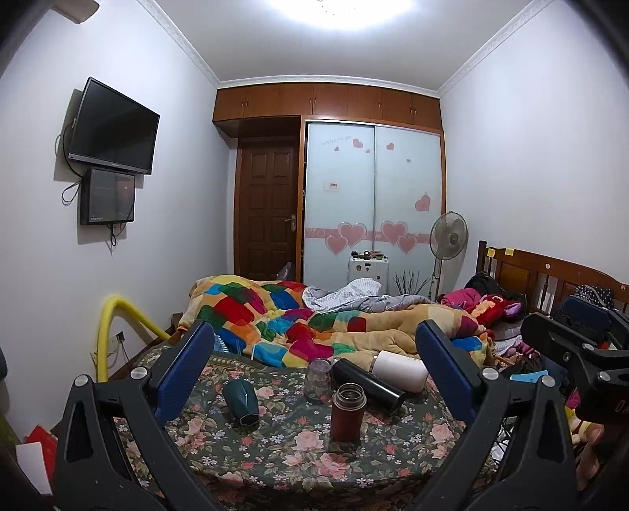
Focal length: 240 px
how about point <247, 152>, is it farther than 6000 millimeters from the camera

No.

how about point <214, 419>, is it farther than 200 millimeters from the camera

Yes.

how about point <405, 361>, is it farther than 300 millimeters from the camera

Yes.

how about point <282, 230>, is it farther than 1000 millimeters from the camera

Yes.

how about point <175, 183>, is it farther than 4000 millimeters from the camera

No.

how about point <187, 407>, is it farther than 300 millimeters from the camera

Yes.

